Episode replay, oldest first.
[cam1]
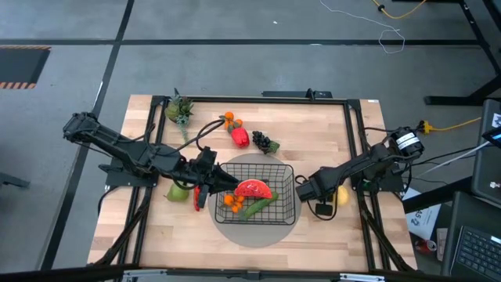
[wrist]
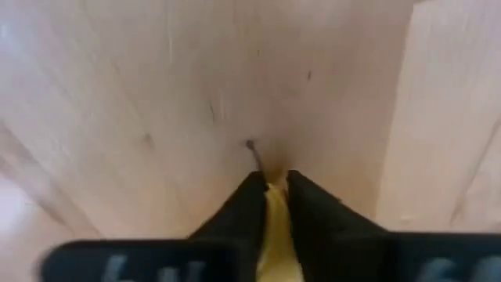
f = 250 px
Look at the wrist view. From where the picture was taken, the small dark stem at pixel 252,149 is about 101 millimeters away.
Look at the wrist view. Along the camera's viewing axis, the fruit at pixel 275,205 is 97 millimeters out.
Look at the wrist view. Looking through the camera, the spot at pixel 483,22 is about 80 millimeters away.
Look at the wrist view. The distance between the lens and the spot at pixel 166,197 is 112 millimeters.
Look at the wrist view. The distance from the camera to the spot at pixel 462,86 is 93 millimeters.
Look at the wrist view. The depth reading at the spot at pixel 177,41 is 74 millimeters.
